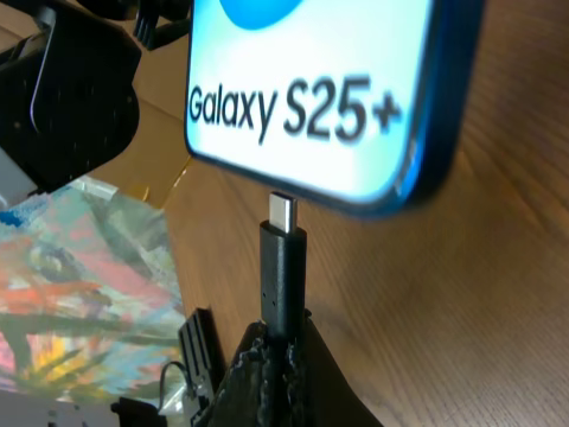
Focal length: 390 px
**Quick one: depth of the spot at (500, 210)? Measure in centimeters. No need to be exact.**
The depth is 32 cm.

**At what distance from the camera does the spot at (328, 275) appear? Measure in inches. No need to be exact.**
The spot at (328, 275) sits about 17 in away.

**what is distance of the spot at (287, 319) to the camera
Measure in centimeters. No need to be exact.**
Maybe 9 cm.

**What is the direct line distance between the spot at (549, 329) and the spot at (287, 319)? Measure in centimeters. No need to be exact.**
Somewhere around 27 cm.

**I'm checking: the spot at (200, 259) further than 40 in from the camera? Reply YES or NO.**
NO

